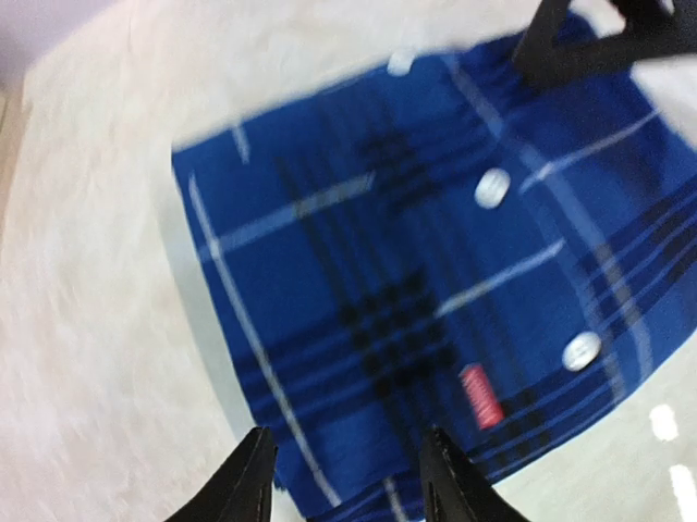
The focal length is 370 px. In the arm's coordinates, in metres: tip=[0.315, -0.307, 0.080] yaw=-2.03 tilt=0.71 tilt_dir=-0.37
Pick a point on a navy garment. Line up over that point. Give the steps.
Navy garment: at (364, 282)
Where the gripper would land: (355, 422)
Error right in the picture: about 0.004 m
Error up in the picture: about 0.055 m
Picture right, in the arm's axes = (cos(yaw), sin(yaw)) = (cos(-2.03), sin(-2.03)) = (-0.443, -0.896)
Picture up, in the arm's axes = (-sin(yaw), cos(yaw)) = (0.896, -0.443)
Move = error right * picture right + error up * picture up = 0.004 * (-0.443, -0.896) + 0.055 * (0.896, -0.443) = (0.048, -0.028) m
Target = tip + move = (0.315, -0.307) + (0.048, -0.028) = (0.363, -0.335) m
Length of the move = sqrt(0.048^2 + (-0.028)^2) = 0.056 m
Lined up before the move (within 0.02 m)? 0.056 >= 0.02, so no
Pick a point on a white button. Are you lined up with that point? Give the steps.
White button: at (582, 350)
Where the gripper would land: (355, 422)
Error right in the picture: about 0.091 m
Error up in the picture: about 0.023 m
Picture right, in the arm's axes = (cos(yaw), sin(yaw)) = (cos(-2.03), sin(-2.03)) = (-0.443, -0.896)
Picture up, in the arm's axes = (-sin(yaw), cos(yaw)) = (0.896, -0.443)
Move = error right * picture right + error up * picture up = 0.091 * (-0.443, -0.896) + 0.023 * (0.896, -0.443) = (-0.020, -0.092) m
Target = tip + move = (0.315, -0.307) + (-0.020, -0.092) = (0.295, -0.399) m
Length of the move = sqrt((-0.020)^2 + (-0.092)^2) = 0.094 m
Lined up (within 0.02 m)? 0.094 >= 0.02, so no
